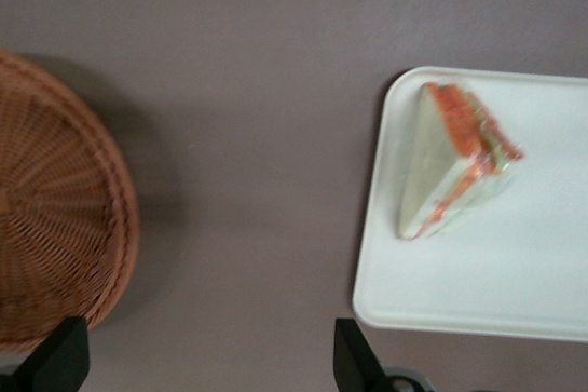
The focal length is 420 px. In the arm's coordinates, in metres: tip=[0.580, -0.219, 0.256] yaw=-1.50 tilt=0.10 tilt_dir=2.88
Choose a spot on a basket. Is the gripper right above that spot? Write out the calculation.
Basket: pixel (18, 202)
Going straight down, the gripper lands at: (240, 175)
Offset right in the image: about -0.217 m
Offset up in the image: about -0.023 m
Image right, in the arm's axes = (cos(yaw), sin(yaw)) = (cos(-1.50), sin(-1.50)) = (0.071, -0.997)
Image up, in the arm's axes = (-sin(yaw), cos(yaw)) = (0.997, 0.071)
Move = offset right * image right + offset up * image up = -0.217 * (0.071, -0.997) + (-0.023) * (0.997, 0.071) = (-0.038, 0.215) m
New position = tip + move = (0.580, -0.219) + (-0.038, 0.215) = (0.542, -0.004) m
Length of the move = sqrt((-0.038)^2 + 0.215^2) = 0.218 m
Lined up (within 0.02 m)? 0.218 >= 0.02, so no
